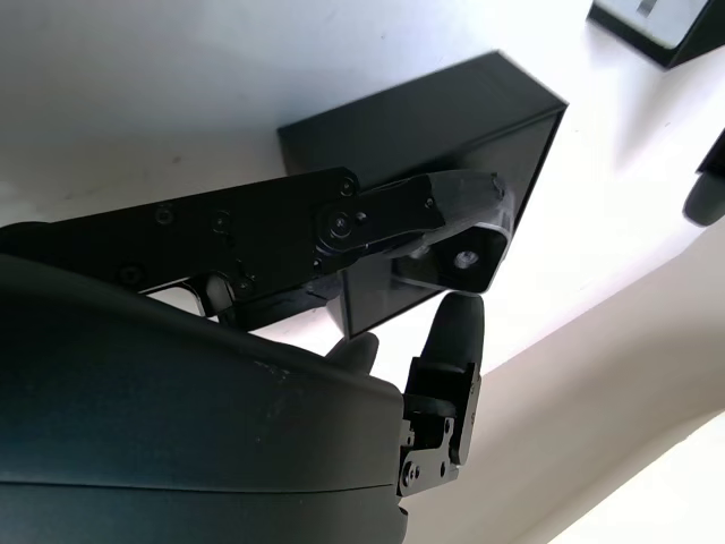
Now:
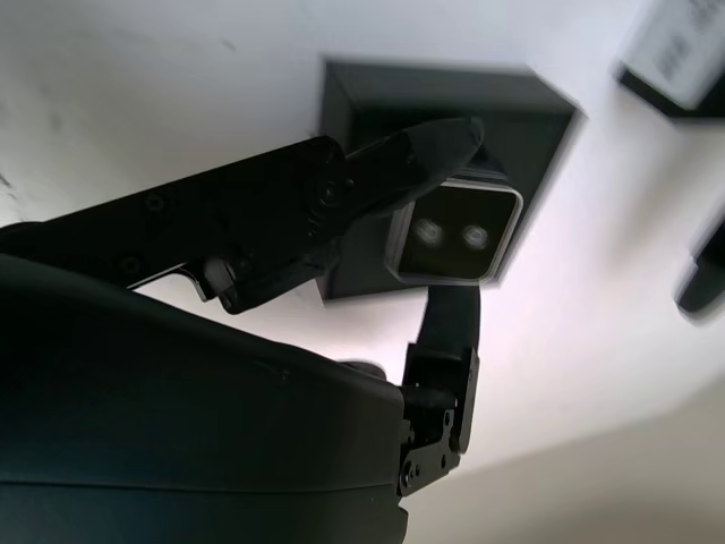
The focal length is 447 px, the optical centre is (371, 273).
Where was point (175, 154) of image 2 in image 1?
hidden
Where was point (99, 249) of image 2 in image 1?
on the gripper
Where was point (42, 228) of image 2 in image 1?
on the gripper
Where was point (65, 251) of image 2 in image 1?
on the gripper
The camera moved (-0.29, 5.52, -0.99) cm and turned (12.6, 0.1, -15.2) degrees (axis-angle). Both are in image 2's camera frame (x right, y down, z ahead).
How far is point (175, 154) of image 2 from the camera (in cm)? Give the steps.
Same point in image 1: hidden, so can't triangulate
Depth by eye ≈ 15.4 cm
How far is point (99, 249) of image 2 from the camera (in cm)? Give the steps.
Same point in image 1: it moves with the camera, so can't triangulate
Depth by eye ≈ 6.9 cm
